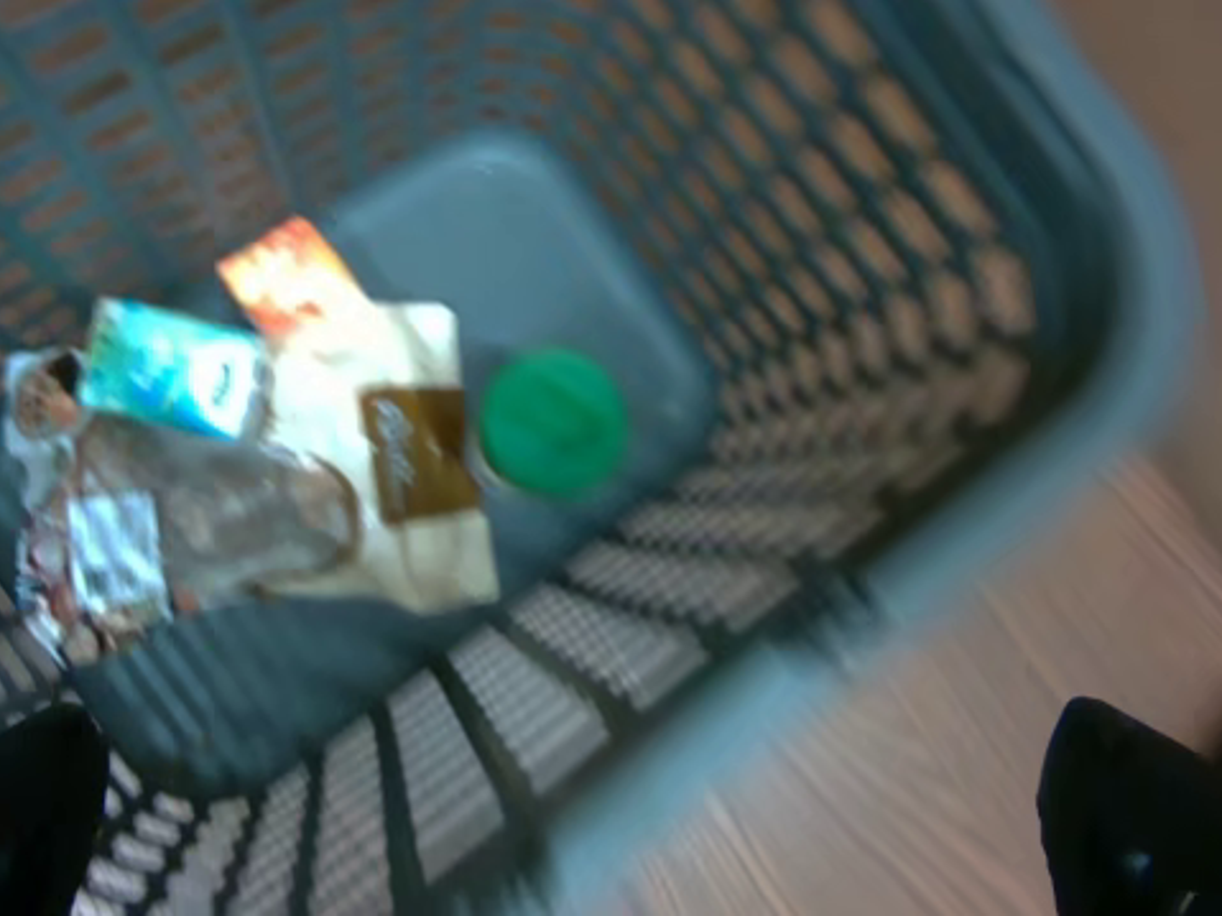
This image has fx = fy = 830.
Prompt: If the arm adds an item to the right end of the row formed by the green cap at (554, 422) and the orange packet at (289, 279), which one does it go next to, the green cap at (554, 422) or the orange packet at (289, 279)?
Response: the green cap

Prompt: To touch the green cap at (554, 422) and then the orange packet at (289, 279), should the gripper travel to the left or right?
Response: left

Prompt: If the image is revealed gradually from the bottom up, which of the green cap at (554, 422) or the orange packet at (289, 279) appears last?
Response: the orange packet

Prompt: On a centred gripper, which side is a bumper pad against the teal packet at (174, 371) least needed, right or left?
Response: right

